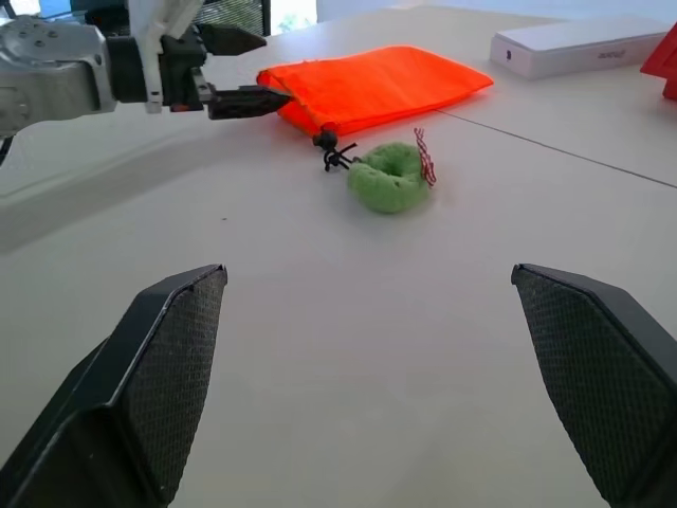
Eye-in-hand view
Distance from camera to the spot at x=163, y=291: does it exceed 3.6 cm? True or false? true
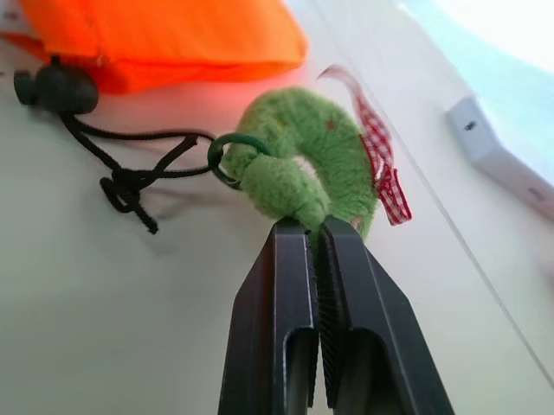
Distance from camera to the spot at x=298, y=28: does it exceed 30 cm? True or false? false
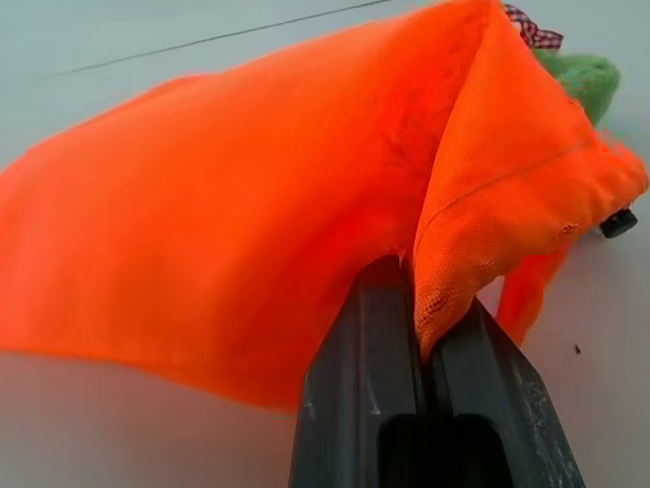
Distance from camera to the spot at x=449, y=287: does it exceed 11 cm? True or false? false
